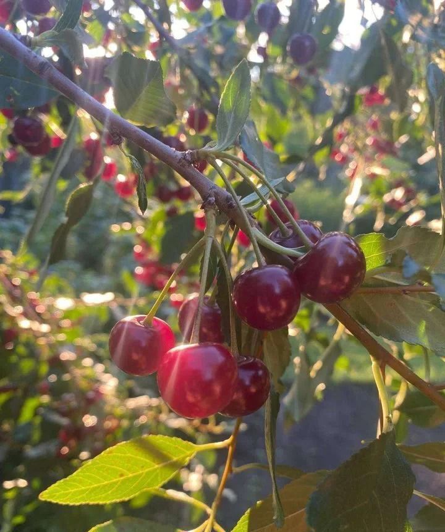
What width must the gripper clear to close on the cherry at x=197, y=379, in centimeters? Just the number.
2.0
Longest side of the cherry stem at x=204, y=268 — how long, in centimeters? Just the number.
3.4
